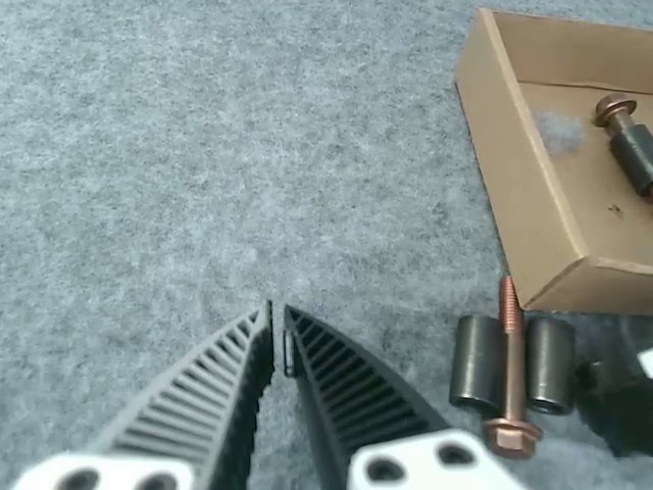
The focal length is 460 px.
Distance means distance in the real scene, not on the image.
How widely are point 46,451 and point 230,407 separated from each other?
0.316 ft

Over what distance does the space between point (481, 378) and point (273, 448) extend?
0.073 metres

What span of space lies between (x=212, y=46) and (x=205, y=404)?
0.206 metres

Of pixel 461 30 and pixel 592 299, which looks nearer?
pixel 592 299

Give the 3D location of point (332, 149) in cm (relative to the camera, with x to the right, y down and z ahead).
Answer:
(0.6, -4.4, 21.6)

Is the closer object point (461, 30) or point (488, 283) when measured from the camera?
point (488, 283)

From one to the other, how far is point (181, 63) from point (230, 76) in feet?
0.083

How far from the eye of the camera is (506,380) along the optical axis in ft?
0.521

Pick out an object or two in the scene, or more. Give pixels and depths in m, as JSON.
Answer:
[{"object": "grey bench", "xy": [154, 153], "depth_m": 0.201}]

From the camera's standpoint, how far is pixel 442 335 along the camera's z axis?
7.05 inches

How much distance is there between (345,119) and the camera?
0.228 meters

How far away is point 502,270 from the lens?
19.6 cm

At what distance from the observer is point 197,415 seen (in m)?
0.087

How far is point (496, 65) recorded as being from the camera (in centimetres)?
20.5

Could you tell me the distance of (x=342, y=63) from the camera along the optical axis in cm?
24.9

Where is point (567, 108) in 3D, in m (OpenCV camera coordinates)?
(0.134, -0.072, 0.250)

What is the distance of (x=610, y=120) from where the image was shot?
0.238m
